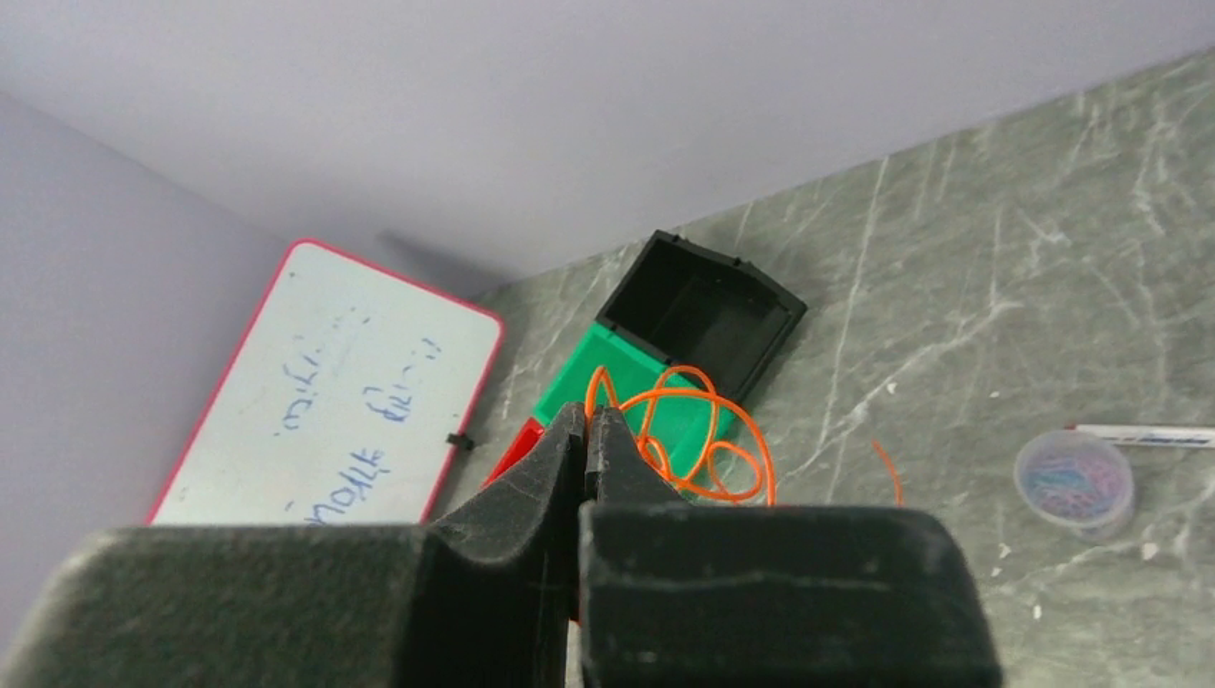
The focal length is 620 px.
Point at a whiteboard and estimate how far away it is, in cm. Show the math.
Position in the image: (318, 450)
Opposite edges: (222, 376), (446, 470)
Apparent size = sqrt((446 - 222)^2 + (470 - 376)^2) = 243 px
True size: about 29.9 cm
Depth = focal length * true size / apparent size = 620 * 29.9 / 243 = 76.3 cm
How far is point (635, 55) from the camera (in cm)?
57.5
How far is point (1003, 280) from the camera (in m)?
0.505
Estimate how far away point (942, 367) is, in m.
0.507
